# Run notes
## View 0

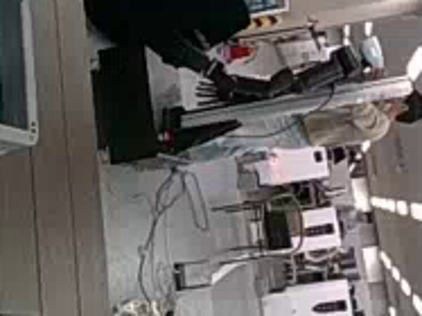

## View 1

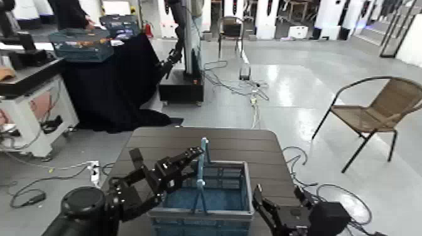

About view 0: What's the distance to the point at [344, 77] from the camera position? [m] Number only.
2.25
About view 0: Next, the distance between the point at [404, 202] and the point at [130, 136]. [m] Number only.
5.80
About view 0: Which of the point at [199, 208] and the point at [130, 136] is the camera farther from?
point at [199, 208]
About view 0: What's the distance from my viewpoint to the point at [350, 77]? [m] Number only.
2.32
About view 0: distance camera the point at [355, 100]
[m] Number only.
2.33
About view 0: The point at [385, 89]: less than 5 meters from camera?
Yep
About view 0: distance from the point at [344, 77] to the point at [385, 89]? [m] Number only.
0.21
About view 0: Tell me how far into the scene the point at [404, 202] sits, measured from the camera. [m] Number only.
7.06
